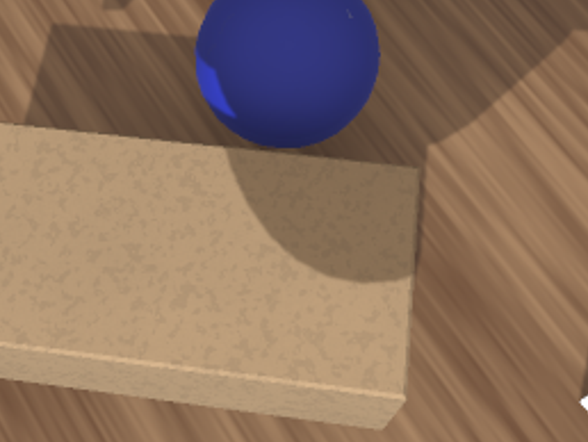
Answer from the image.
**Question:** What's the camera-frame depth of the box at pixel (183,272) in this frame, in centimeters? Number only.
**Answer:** 21

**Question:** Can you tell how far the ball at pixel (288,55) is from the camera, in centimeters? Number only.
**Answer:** 22

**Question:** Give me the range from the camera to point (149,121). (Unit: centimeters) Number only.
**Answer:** 26

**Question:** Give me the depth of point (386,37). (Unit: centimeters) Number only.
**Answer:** 27

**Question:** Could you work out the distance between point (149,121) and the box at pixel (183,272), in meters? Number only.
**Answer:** 0.06

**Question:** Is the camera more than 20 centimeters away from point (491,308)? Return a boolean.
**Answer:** True

